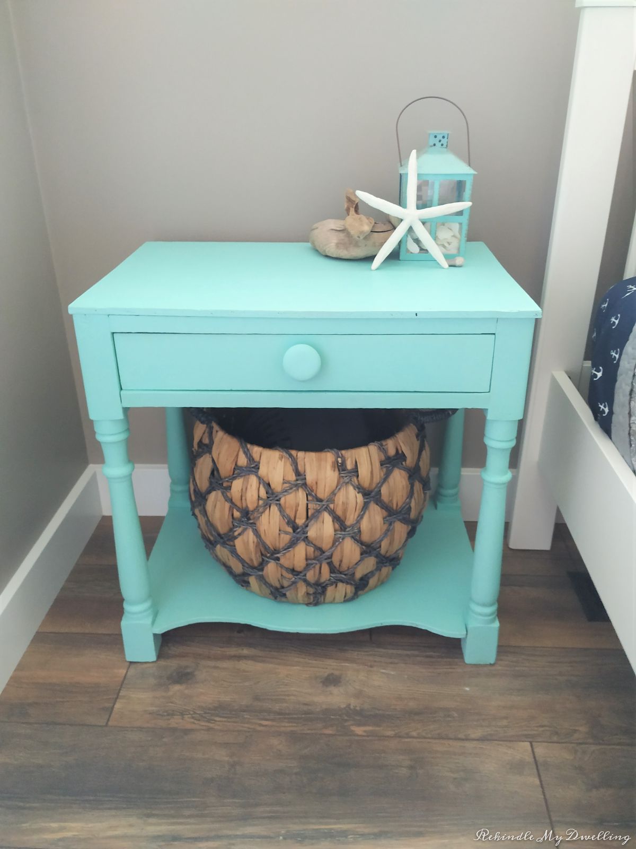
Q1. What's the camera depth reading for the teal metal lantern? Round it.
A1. Roughly 4 ft from the viewpoint.

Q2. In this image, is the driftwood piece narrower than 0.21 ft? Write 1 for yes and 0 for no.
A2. 0

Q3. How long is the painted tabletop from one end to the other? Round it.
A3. It measures roughly 2 ft.

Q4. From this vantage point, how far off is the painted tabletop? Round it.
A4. 4 ft or so.

